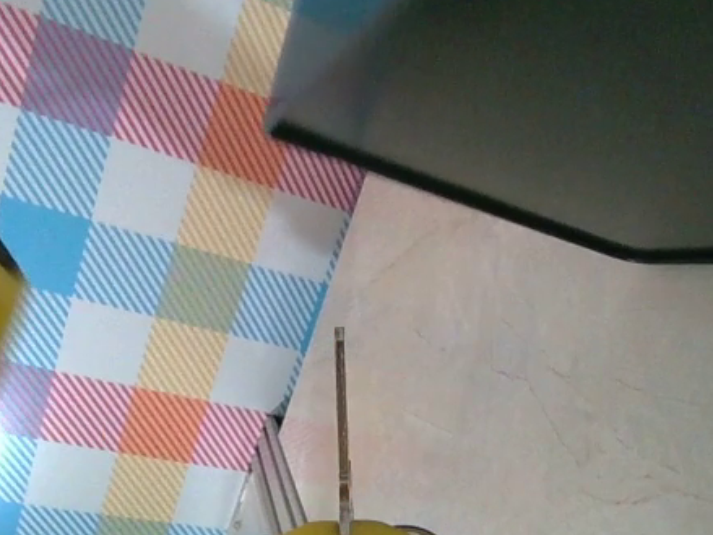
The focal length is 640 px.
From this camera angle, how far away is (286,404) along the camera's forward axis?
2.543 feet

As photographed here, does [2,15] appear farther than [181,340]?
No

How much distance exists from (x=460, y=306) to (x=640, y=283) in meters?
0.150

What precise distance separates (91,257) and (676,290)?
0.579 metres

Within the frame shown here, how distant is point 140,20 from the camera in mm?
631

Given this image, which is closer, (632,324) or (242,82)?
(632,324)

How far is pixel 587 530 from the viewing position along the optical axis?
268mm

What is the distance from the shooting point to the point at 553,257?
1.131ft

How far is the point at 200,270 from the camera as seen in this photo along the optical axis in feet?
2.318

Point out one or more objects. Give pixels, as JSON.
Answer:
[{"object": "key", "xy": [341, 428]}, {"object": "black box", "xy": [603, 86]}]

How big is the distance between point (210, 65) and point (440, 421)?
445mm

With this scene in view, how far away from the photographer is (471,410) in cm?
37.4

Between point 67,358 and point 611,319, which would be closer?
point 611,319

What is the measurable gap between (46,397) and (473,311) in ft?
1.714

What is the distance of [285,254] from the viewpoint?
2.388 feet

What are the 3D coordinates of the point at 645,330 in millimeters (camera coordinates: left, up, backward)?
(-122, -27, -272)

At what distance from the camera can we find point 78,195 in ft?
2.139

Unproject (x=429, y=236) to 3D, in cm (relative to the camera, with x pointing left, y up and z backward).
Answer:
(-5.5, 2.3, -49.0)
